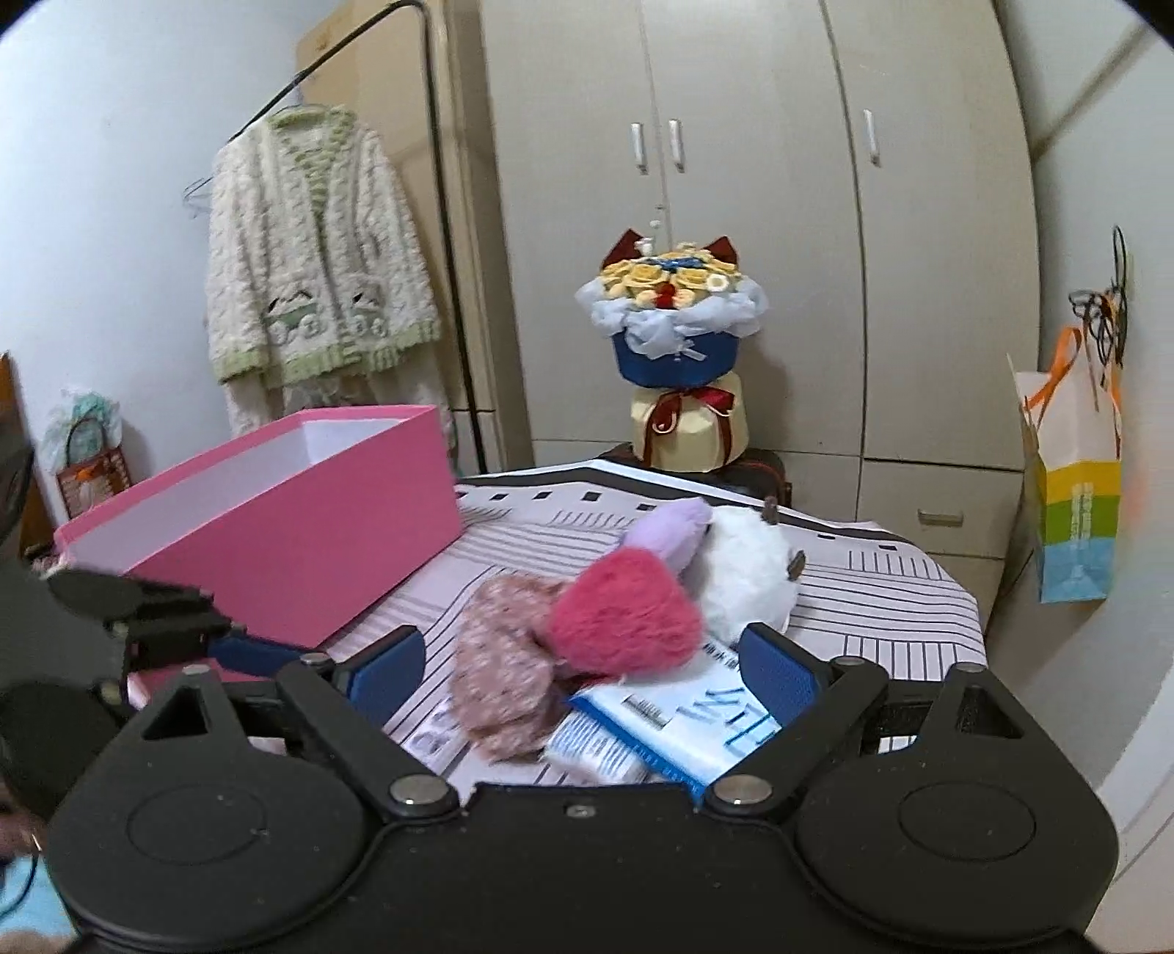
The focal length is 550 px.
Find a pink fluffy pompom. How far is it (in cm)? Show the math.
Location: (625, 617)
Opposite edges: (581, 670), (674, 577)
Size in pixels = sqrt((674 - 581)**2 + (670 - 577)**2) = 132 px
True size ~ 5.5 cm
Distance = focal length * true size / size in pixels = 550 * 5.5 / 132 = 22.9 cm
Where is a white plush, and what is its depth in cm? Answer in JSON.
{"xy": [735, 577], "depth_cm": 27.5}
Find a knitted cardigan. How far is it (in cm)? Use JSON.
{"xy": [315, 263], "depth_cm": 99.4}
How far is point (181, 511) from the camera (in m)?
0.389
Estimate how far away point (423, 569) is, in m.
0.407
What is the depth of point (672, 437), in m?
0.838
